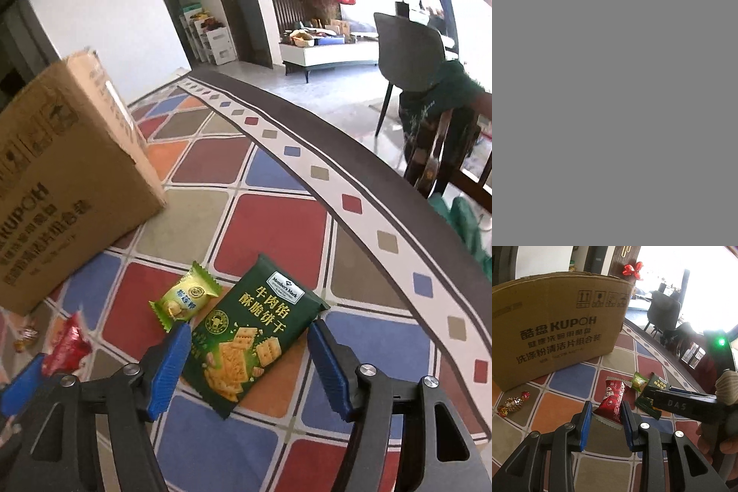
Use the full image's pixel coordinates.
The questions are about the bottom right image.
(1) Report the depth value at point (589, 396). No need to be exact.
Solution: 17 cm
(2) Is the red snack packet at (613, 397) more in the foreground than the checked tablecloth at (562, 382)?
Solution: yes
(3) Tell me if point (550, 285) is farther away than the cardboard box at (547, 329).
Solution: no
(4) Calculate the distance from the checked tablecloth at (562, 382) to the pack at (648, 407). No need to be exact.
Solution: 14 cm
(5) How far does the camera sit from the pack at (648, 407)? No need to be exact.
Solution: 18 cm
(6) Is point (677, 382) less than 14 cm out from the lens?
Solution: no
